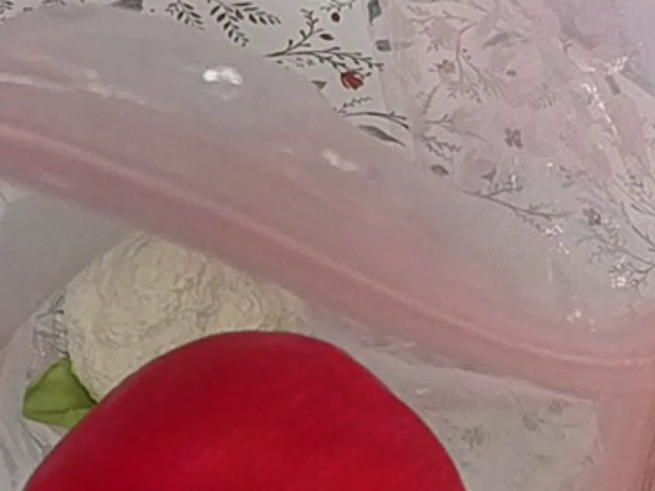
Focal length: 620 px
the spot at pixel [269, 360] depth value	8 centimetres.
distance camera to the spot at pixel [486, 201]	38 centimetres.
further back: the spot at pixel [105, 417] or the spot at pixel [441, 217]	The spot at pixel [441, 217].
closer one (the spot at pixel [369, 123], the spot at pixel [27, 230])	The spot at pixel [27, 230].
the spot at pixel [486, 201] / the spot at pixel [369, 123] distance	9 centimetres.
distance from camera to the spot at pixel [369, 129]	39 centimetres.
